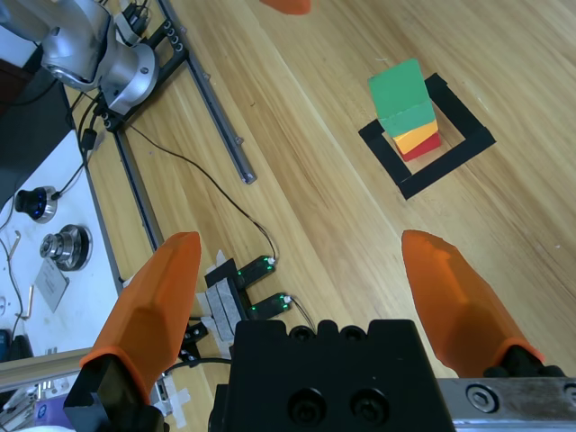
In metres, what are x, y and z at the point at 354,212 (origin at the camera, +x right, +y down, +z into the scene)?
(0.076, -0.012, 0.406)

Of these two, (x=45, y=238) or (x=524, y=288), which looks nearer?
(x=524, y=288)

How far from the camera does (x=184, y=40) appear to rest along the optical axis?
57.2 centimetres

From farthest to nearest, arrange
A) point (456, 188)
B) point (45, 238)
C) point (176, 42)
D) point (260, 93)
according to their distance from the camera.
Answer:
1. point (45, 238)
2. point (176, 42)
3. point (260, 93)
4. point (456, 188)

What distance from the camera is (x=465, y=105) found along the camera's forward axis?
36.3 cm

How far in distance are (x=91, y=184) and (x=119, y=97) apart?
0.633ft

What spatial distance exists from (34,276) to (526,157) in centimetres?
86.9

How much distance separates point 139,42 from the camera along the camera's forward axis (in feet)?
2.101

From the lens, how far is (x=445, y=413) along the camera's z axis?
0.209 feet

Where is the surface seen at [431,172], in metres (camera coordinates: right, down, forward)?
(0.152, -0.054, 0.371)

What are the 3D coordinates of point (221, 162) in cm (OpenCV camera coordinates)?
(-9.6, -8.9, 51.3)

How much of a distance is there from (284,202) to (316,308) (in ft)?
0.448

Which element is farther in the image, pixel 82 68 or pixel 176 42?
pixel 176 42

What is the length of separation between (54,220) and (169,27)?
0.450 meters

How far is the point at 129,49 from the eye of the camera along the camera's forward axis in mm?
556

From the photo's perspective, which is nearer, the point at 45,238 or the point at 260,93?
the point at 260,93

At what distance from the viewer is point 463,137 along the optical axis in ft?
1.181

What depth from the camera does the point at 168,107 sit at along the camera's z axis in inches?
23.09

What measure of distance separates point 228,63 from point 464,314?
53.0 centimetres

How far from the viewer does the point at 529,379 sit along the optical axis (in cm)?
7.5

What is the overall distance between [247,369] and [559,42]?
1.381ft

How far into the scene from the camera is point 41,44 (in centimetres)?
44.7

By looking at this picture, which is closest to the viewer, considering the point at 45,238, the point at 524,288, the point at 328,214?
the point at 524,288
